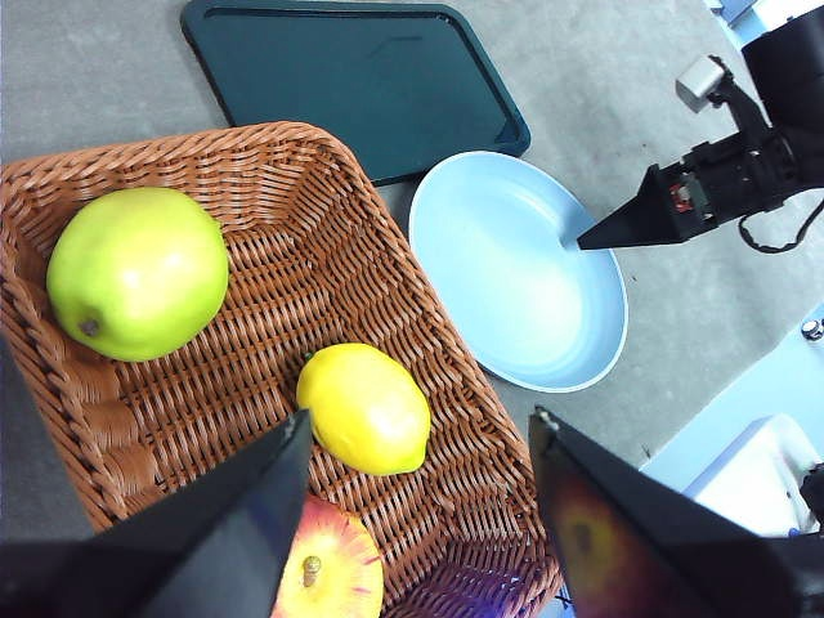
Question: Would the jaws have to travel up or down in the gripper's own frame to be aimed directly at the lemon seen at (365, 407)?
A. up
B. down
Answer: B

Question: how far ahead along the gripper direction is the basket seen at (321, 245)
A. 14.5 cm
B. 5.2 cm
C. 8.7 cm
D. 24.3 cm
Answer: D

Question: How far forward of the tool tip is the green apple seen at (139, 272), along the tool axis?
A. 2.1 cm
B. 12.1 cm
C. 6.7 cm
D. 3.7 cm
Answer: B

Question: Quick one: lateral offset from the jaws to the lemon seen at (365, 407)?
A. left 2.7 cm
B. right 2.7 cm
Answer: A

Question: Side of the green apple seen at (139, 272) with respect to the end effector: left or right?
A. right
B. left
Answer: B

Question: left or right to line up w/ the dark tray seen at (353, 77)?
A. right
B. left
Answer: B

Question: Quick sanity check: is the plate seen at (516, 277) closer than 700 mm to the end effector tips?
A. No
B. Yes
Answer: B

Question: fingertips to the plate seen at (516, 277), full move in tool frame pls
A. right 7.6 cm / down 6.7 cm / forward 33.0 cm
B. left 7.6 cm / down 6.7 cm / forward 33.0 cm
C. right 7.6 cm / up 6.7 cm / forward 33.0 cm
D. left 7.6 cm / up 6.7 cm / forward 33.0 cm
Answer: A

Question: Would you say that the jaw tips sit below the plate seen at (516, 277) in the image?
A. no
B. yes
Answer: B

